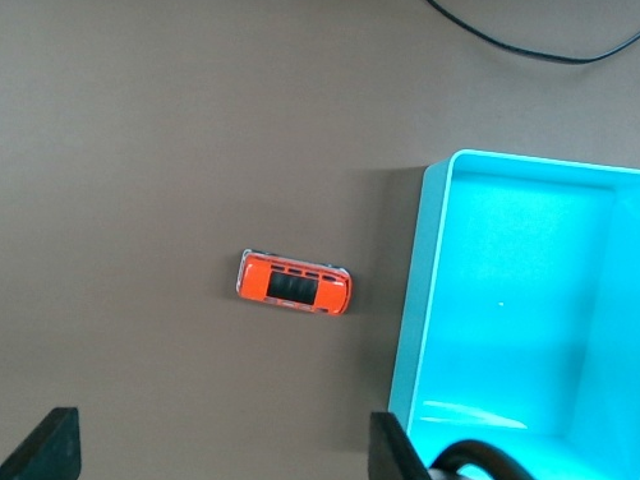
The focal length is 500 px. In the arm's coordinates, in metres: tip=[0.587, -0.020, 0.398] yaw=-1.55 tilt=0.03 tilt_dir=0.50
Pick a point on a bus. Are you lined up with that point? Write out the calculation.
Bus: at (293, 281)
Spot straight below the gripper: (253, 269)
Gap right in the picture: about 0.041 m
Gap up in the picture: about -0.013 m
Picture right, in the arm's axes = (cos(yaw), sin(yaw)) = (cos(-1.55), sin(-1.55)) = (0.021, -1.000)
Picture up, in the arm's axes = (-sin(yaw), cos(yaw)) = (1.000, 0.021)
Move = gap right * picture right + gap up * picture up = 0.041 * (0.021, -1.000) + (-0.013) * (1.000, 0.021) = (-0.012, -0.041) m
Goal = tip + move = (0.587, -0.020) + (-0.012, -0.041) = (0.575, -0.061) m
Distance to move = sqrt((-0.012)^2 + (-0.041)^2) = 0.043 m
Lined up (within 0.02 m)? 0.043 >= 0.02, so no
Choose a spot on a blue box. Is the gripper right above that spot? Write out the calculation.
Blue box: at (408, 314)
Spot straight below the gripper: (253, 269)
Gap right in the picture: about 0.169 m
Gap up in the picture: about -0.057 m
Picture right, in the arm's axes = (cos(yaw), sin(yaw)) = (cos(-1.55), sin(-1.55)) = (0.021, -1.000)
Picture up, in the arm's axes = (-sin(yaw), cos(yaw)) = (1.000, 0.021)
Move = gap right * picture right + gap up * picture up = 0.169 * (0.021, -1.000) + (-0.057) * (1.000, 0.021) = (-0.053, -0.170) m
Goal = tip + move = (0.587, -0.020) + (-0.053, -0.170) = (0.534, -0.190) m
Distance to move = sqrt((-0.053)^2 + (-0.170)^2) = 0.178 m
Lined up (within 0.02 m)? 0.178 >= 0.02, so no
